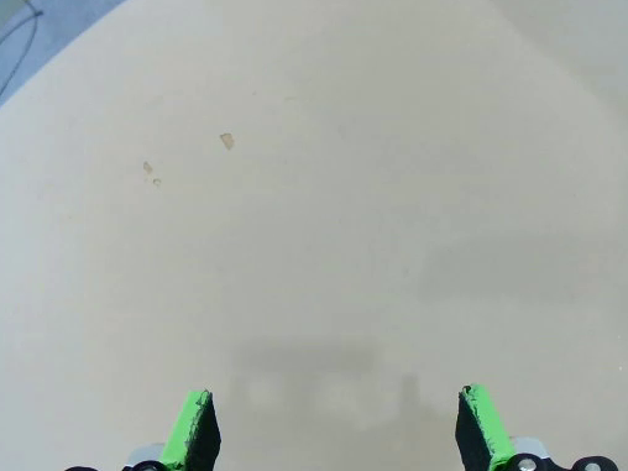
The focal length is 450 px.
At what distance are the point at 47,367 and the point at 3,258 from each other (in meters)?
0.099

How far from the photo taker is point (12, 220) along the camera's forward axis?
30.6 cm

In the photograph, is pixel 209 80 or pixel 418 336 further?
pixel 209 80

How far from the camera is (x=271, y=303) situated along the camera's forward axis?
25.8 centimetres

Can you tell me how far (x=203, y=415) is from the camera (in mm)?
121

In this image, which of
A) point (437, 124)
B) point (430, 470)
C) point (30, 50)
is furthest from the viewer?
point (30, 50)

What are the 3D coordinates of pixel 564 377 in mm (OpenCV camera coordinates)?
(144, 81, 221)

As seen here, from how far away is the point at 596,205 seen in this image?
0.777ft

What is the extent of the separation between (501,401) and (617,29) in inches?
11.08

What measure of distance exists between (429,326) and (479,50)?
0.184 metres

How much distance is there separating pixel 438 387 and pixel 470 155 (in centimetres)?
13.8

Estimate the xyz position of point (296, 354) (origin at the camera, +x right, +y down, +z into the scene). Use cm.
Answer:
(-1.1, 6.8, 25.0)

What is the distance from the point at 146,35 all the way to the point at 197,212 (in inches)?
6.41

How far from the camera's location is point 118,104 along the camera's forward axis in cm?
30.7

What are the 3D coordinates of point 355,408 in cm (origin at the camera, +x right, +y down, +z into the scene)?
(2.3, 9.7, 23.8)

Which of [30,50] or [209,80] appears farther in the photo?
[30,50]

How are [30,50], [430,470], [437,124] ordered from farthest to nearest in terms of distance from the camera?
[30,50] → [437,124] → [430,470]

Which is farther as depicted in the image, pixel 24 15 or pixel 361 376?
pixel 24 15

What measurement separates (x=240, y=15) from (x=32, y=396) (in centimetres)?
32.2

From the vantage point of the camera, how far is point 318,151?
0.893 ft

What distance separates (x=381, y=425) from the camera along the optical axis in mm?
234

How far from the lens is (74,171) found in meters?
0.302

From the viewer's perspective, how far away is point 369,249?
255 mm
